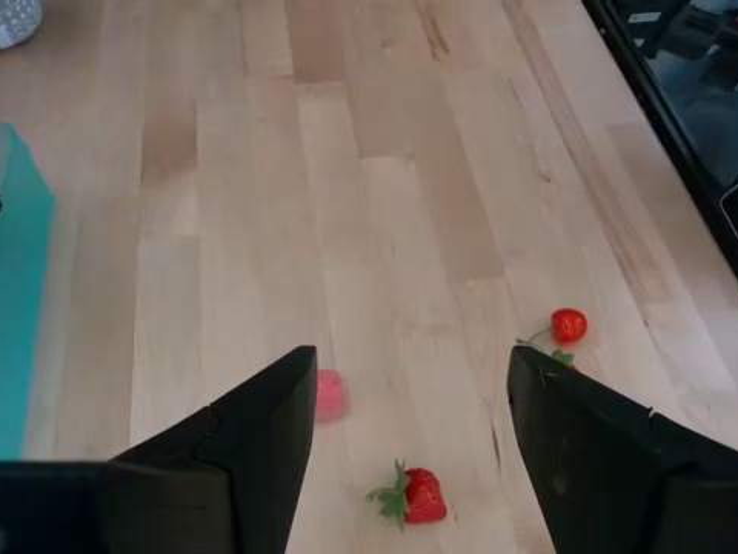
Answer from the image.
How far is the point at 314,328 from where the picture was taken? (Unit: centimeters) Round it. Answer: About 37 cm.
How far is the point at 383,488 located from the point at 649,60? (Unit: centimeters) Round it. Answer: About 50 cm.
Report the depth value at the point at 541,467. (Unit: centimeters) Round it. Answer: About 9 cm.
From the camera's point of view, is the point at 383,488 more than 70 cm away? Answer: No.
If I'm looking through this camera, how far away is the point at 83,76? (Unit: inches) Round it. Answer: About 19 in.
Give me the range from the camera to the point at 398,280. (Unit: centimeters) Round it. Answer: About 39 cm.
